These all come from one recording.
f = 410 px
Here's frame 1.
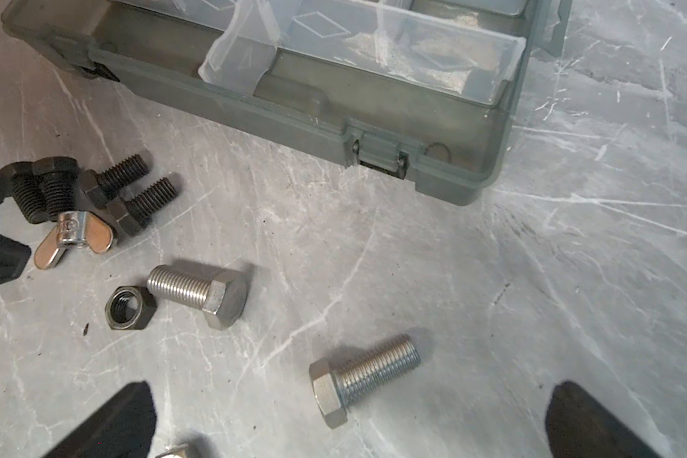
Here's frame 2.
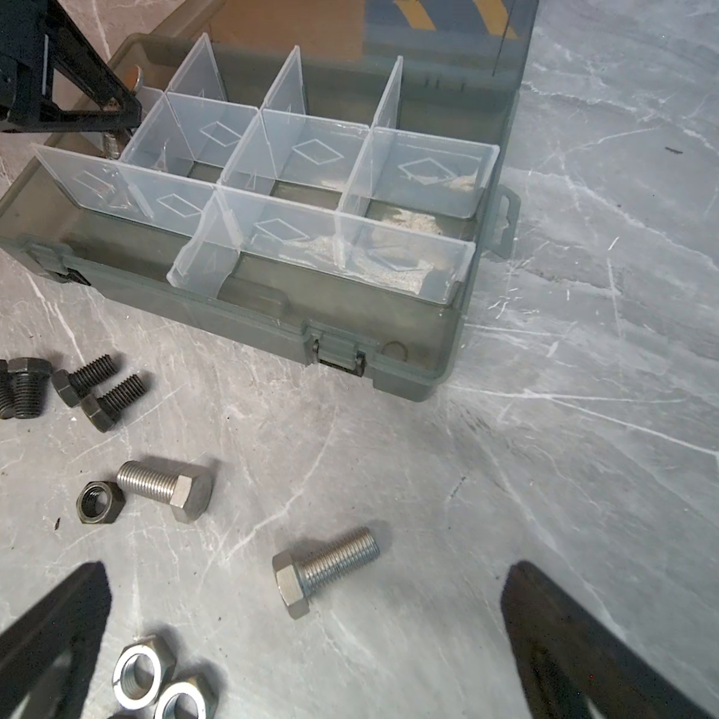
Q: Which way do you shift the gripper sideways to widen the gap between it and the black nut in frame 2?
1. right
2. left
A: 1
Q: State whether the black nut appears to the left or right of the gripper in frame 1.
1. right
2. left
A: 2
